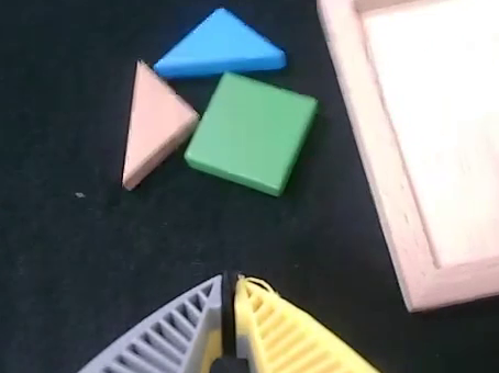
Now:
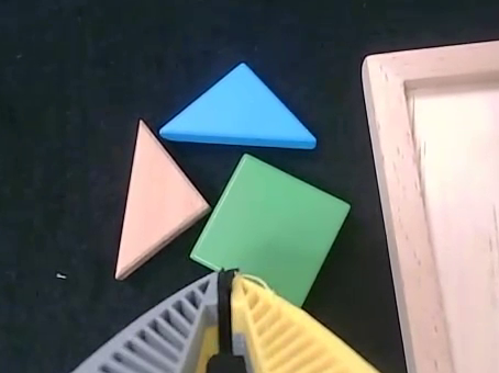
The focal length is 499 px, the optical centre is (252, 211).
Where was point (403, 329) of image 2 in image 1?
[375, 198]
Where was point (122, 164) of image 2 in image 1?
[126, 98]
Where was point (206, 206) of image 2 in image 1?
[195, 115]
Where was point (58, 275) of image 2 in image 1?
[77, 194]
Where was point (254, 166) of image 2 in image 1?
[233, 79]
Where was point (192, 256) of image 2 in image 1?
[186, 156]
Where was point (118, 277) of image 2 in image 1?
[125, 184]
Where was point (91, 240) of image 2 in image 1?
[104, 160]
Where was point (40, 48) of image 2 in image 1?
[57, 22]
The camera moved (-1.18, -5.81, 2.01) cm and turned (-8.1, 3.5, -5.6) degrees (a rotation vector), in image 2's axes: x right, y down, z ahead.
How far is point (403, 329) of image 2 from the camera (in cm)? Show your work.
Same point in image 1: (375, 198)
Lens distortion: small
Corrected for the turn = (375, 198) rotated by (8.1, -3.5, 5.6) degrees = (349, 138)
Disparity in y = 138 - 329 = -191 px
Pixels from centre = 138 - 211 = -73 px
Depth = (focal length * move down - pixels from centre * move ahead) / disparity = (499 * (-5.81) - (-73) * 2.01) / (-191) = (-2899.19 - (-146.73)) / (-191) = -2752.46 / (-191) = 14.4 cm
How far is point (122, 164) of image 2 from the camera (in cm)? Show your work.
Same point in image 1: (126, 98)
Lens distortion: small
Corrected for the turn = (126, 98) rotated by (8.1, -3.5, 5.6) degrees = (102, 4)
Disparity in y = 4 - 164 = -160 px
Pixels from centre = 4 - 211 = -207 px
Depth = (focal length * move down - pixels from centre * move ahead) / disparity = (499 * (-5.81) - (-207) * 2.01) / (-160) = (-2899.19 - (-416.07)) / (-160) = -2483.12 / (-160) = 15.5 cm
